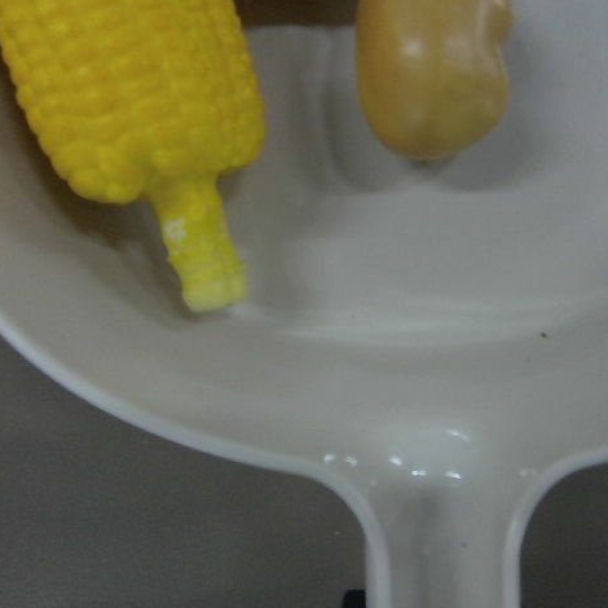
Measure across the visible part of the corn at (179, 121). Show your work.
Real size ≈ 5.2 cm
Edges: (51, 164), (261, 94)
Apparent size = √((261 − 51)² + (164 − 94)²) = 221 px
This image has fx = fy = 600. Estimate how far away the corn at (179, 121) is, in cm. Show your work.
Distance from the camera = focal length × real size / apparent size = 600 × 5.2 / 221 = 14.1 cm
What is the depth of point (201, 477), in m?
0.186
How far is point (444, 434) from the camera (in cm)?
14.5
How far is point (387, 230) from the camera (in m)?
0.178
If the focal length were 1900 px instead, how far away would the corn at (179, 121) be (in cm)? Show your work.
Distance from the camera = focal length × real size / apparent size = 1900 × 5.2 / 221 = 44.7 cm
